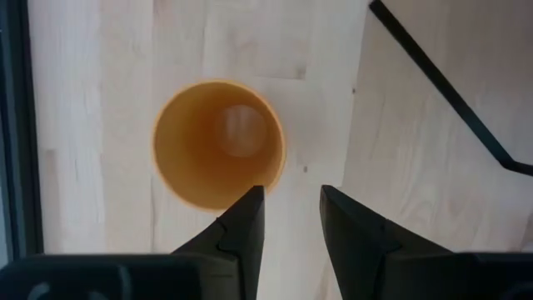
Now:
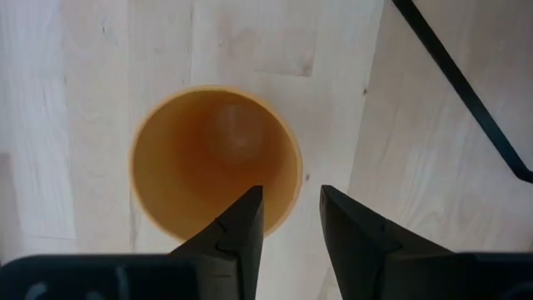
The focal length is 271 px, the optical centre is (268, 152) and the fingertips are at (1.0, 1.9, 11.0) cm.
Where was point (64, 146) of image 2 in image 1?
[98, 143]
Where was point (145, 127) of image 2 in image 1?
[162, 115]
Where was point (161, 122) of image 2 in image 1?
[176, 112]
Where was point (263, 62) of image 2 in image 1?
[264, 68]
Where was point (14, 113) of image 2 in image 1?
[60, 116]
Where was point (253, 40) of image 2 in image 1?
[255, 49]
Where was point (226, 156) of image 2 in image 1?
[233, 149]
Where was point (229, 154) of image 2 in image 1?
[235, 147]
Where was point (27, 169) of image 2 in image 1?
[67, 163]
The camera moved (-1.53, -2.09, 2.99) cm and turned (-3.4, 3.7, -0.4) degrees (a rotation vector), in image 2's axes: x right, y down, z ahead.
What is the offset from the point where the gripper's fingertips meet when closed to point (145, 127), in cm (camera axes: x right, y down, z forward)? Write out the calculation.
Same point in image 1: (162, 115)
Lens distortion: small
Corrected for the turn = (162, 115) rotated by (3.4, -3.7, 0.4) degrees = (140, 96)
Parallax in y = 96 − 127 = -31 px
Pixels from centre = 96 − 152 = -56 px
Depth = (focal length × move down − pixels from centre × move ahead) ÷ parallax = (271 × (-2.09) − (-56) × 2.99) ÷ (-31) = (-566.39 − (-167.44)) ÷ (-31) = -398.95 ÷ (-31) = 12.9 cm
Right of the camera = (x − centre x) × depth ÷ focal length = (145 − 268) × 12.9 ÷ 271 = -5.9 cm
Down from the camera = (y − centre y) × depth ÷ focal length = (127 − 152) × 12.9 ÷ 271 = -1.2 cm
From the fingertips = (right, down, depth) − fingertips = (-5.9, -1.2, 12.9) − (1.0, 1.9, 11.0) = (-6.9, -3.1, 1.9) cm
Between the fingers? no
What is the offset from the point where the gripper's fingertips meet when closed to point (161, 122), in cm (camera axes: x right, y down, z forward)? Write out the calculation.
Same point in image 1: (176, 112)
Lens distortion: small
Corrected for the turn = (176, 112) rotated by (3.4, -3.7, 0.4) degrees = (155, 93)
Parallax in y = 93 − 122 = -29 px
Pixels from centre = 93 − 152 = -59 px
Depth = (focal length × move down − pixels from centre × move ahead) ÷ parallax = (271 × (-2.09) − (-59) × 2.99) ÷ (-29) = (-566.39 − (-176.41)) ÷ (-29) = -389.98 ÷ (-29) = 13.4 cm
Right of the camera = (x − centre x) × depth ÷ focal length = (161 − 268) × 13.4 ÷ 271 = -5.3 cm
Down from the camera = (y − centre y) × depth ÷ focal length = (122 − 152) × 13.4 ÷ 271 = -1.5 cm
From the fingertips = (right, down, depth) − fingertips = (-5.3, -1.5, 13.4) − (1.0, 1.9, 11.0) = (-6.3, -3.4, 2.4) cm
Between the fingers? no
